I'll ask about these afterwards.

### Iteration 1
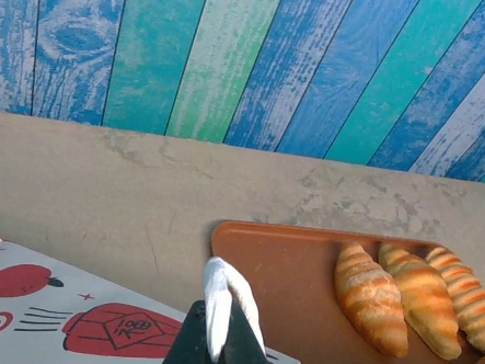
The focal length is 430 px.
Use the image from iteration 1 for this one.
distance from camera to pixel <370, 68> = 25.6 inches
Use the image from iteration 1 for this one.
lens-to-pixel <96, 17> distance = 19.7 inches

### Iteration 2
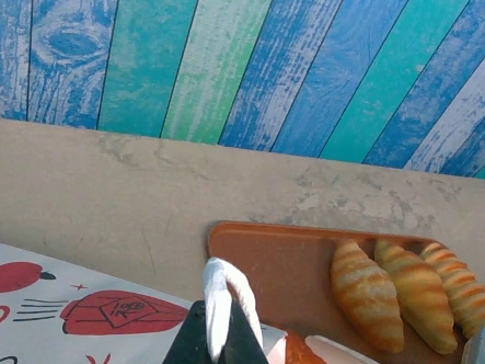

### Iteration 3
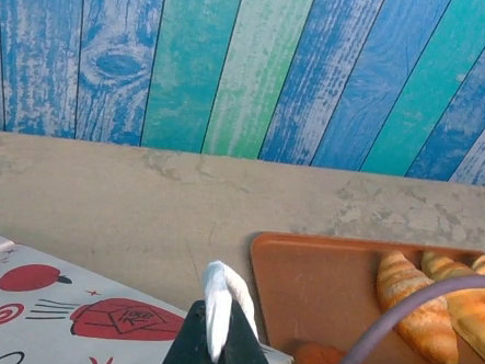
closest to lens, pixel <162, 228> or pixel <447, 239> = pixel <162, 228>
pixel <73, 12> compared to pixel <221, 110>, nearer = pixel <73, 12>
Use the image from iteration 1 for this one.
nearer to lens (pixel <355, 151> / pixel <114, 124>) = pixel <114, 124>

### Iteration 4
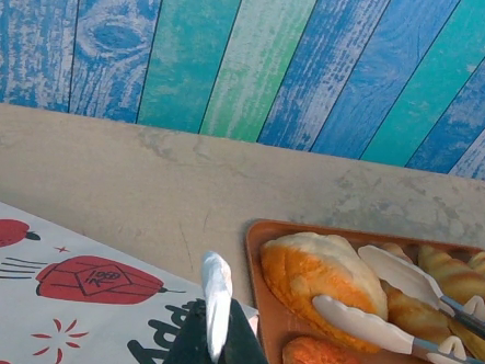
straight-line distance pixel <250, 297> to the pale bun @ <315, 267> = 3.0 inches
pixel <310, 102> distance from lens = 25.5 inches
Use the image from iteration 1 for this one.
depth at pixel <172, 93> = 23.6 inches
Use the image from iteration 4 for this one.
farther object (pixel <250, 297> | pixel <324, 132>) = pixel <324, 132>
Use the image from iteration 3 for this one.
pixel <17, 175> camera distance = 19.8 inches
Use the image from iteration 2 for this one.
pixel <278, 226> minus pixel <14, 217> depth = 4.7 inches
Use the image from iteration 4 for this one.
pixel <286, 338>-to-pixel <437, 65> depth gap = 8.5 inches
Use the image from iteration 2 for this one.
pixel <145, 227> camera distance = 19.4 inches
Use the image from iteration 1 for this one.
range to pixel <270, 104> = 25.7 inches
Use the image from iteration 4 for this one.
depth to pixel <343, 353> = 15.5 inches
